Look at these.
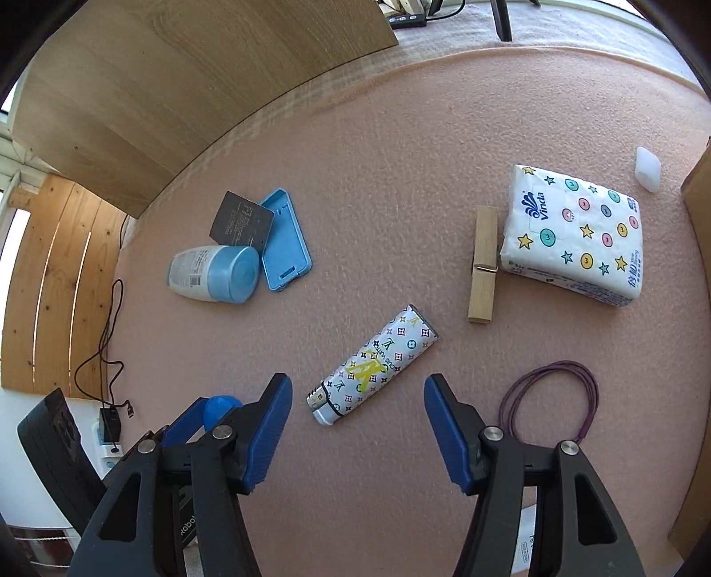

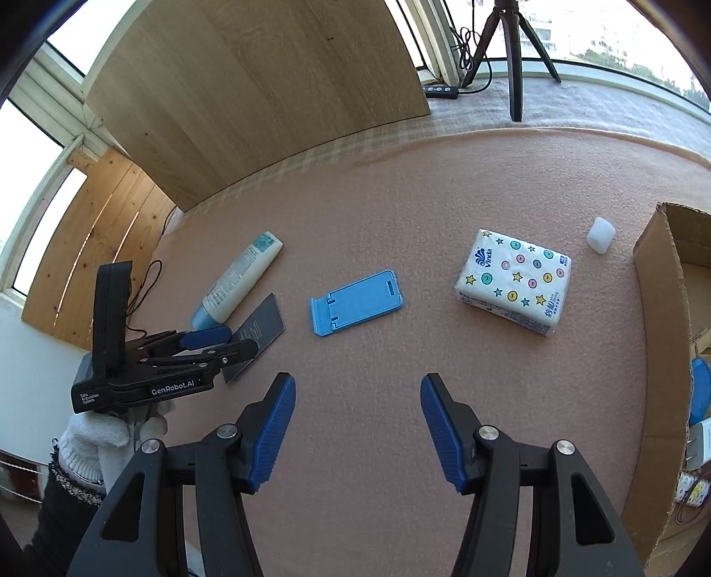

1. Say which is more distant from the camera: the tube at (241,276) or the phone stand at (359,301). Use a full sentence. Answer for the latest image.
As for the tube at (241,276) and the phone stand at (359,301), the farther away is the tube.
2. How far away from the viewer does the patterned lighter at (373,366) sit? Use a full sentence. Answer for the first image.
The camera depth at the patterned lighter at (373,366) is 134 millimetres.
